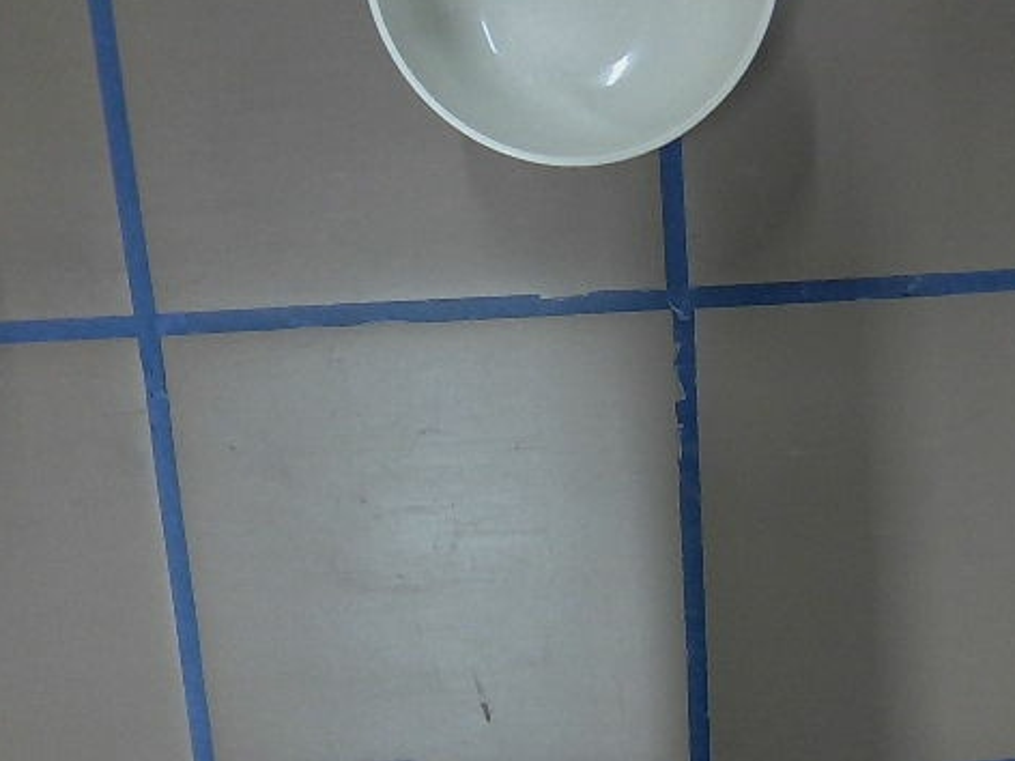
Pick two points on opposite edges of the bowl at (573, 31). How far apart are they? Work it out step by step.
Physical span ≈ 14.6 cm
Edges: (381, 33), (764, 33)
Span in the image = 764 - 381 = 383 px
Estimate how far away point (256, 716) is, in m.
0.478
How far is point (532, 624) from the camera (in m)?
0.472
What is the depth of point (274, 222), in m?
0.436
